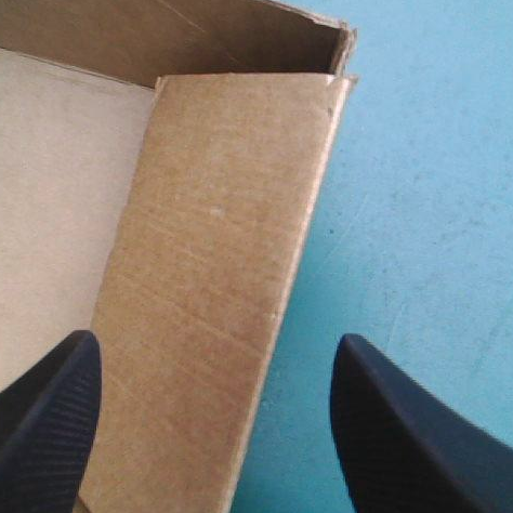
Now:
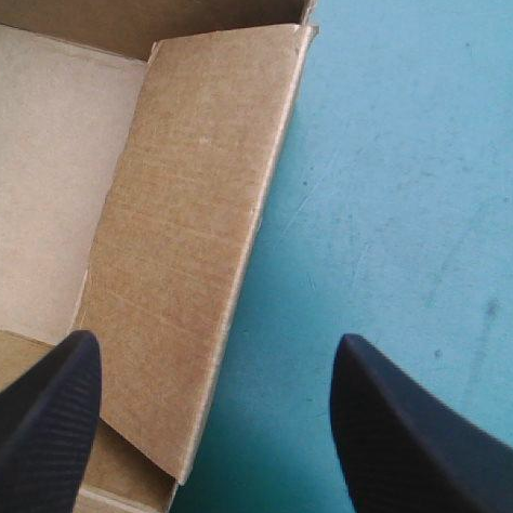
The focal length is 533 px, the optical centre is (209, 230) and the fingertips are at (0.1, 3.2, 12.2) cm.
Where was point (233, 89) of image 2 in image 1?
[250, 151]
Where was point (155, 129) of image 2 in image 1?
[160, 186]
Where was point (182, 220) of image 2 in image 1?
[191, 307]
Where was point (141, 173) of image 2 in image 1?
[145, 238]
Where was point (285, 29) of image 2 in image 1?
[314, 81]
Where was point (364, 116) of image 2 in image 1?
[401, 153]
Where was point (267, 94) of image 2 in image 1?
[293, 165]
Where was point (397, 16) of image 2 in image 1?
[444, 30]
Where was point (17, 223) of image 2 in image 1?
[5, 274]
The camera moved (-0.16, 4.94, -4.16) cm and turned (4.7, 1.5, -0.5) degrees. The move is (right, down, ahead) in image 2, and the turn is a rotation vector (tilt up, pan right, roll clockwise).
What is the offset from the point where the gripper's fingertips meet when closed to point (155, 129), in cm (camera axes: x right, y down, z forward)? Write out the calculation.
Same point in image 1: (160, 186)
Lens distortion: small
Corrected for the turn = (160, 186) rotated by (-4.7, -1.5, 0.5) degrees = (146, 229)
Parallax in y = 229 - 129 = 100 px
Pixels from centre = 229 - 230 = -1 px
Depth = (focal length × move down - pixels from centre × move ahead) / parallax = (533 × 4.94 - (-1) × (-4.16)) / 100 = (2633.02 - 4.16) / 100 = 2628.86 / 100 = 26.3 cm
Right of the camera = (x - centre x) × depth / focal length = (155 - 209) × 26.3 / 533 = -2.7 cm
Down from the camera = (y - centre y) × depth / focal length = (129 - 230) × 26.3 / 533 = -5.0 cm
From the fingertips = (right, down, depth) - fingertips = (-2.7, -5.0, 26.3) - (0.1, 3.2, 12.2) = (-2.8, -8.2, 14.1) cm
Would closing now pinch that exact spot? no
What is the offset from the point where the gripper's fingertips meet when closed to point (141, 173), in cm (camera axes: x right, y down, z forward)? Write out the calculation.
Same point in image 1: (145, 238)
Lens distortion: small
Corrected for the turn = (145, 238) rotated by (-4.7, -1.5, 0.5) degrees = (130, 281)
Parallax in y = 281 - 173 = 108 px
Pixels from centre = 281 - 230 = 51 px
Depth = (focal length × move down - pixels from centre × move ahead) / parallax = (533 × 4.94 - 51 × (-4.16)) / 108 = (2633.02 - (-212.16)) / 108 = 2845.18 / 108 = 26.3 cm
Right of the camera = (x - centre x) × depth / focal length = (141 - 209) × 26.3 / 533 = -3.4 cm
Down from the camera = (y - centre y) × depth / focal length = (173 - 230) × 26.3 / 533 = -2.8 cm
From the fingertips = (right, down, depth) - fingertips = (-3.4, -2.8, 26.3) - (0.1, 3.2, 12.2) = (-3.5, -6.0, 14.1) cm
Would closing now pinch that exact spot? no
